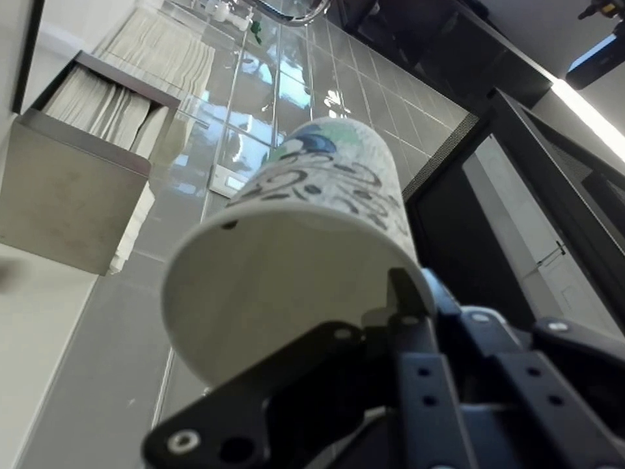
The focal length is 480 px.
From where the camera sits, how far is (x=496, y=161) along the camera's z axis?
77.9 cm

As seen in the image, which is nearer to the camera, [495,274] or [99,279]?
[99,279]

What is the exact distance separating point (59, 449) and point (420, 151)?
1.178 meters

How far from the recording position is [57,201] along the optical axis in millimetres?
446

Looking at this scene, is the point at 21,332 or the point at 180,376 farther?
the point at 180,376

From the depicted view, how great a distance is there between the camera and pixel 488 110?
0.846 metres

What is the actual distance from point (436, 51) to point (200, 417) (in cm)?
196.1

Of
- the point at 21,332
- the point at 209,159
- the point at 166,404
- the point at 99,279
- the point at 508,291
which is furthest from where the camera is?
the point at 209,159

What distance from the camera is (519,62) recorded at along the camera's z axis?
1.768m

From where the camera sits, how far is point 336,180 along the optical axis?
0.147m

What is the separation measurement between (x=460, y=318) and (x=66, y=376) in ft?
1.402

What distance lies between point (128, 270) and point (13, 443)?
21.0 cm

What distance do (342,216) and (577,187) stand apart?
0.606m

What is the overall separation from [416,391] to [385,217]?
6.2 centimetres

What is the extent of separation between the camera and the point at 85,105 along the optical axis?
457mm

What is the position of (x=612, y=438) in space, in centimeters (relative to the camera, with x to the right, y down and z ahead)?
(4.8, 3.2, 7.4)

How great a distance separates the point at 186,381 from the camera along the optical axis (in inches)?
20.18

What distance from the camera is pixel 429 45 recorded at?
1.829 m

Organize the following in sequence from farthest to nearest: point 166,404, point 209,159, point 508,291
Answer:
point 209,159, point 508,291, point 166,404

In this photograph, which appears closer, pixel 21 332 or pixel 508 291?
pixel 21 332

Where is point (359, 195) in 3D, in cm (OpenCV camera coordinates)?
(1.4, -1.2, 14.4)

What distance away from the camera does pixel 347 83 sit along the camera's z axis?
1.397 metres

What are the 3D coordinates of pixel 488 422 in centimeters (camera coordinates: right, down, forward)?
(3.4, 3.6, 9.0)
